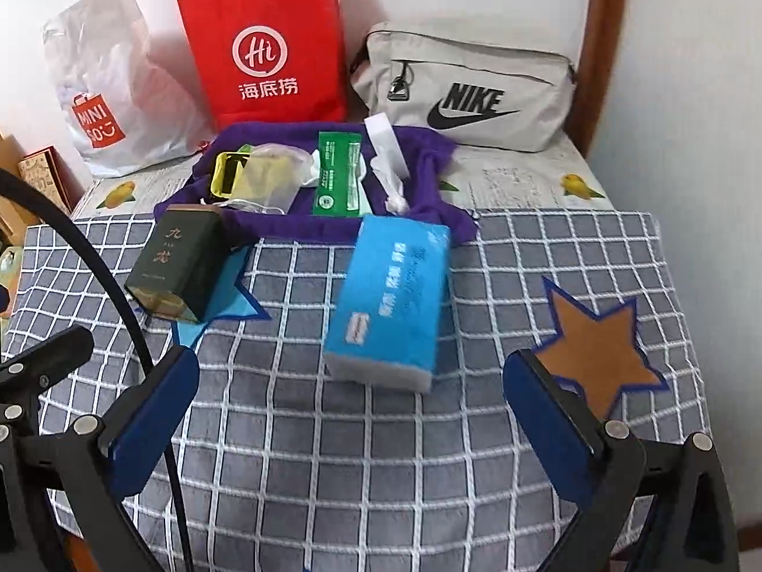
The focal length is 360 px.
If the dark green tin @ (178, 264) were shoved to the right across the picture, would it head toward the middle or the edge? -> The middle
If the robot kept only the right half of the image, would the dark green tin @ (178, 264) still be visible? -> No
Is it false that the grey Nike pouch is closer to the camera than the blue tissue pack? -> Yes
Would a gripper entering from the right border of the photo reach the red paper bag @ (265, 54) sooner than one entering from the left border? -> No
